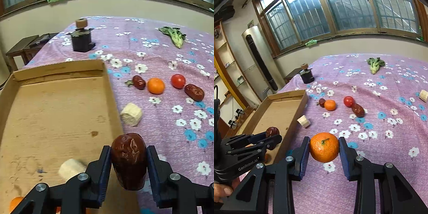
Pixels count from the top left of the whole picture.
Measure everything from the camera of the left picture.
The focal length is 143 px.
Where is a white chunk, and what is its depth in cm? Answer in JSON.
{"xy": [131, 114], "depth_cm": 19.9}
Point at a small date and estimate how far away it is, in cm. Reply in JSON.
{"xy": [139, 81], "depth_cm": 26.4}
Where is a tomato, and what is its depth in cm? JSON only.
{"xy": [178, 81], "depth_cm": 27.0}
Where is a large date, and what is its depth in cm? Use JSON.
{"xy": [194, 92], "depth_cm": 25.6}
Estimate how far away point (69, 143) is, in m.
0.186
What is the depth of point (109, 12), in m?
1.077
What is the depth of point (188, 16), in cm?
103.8
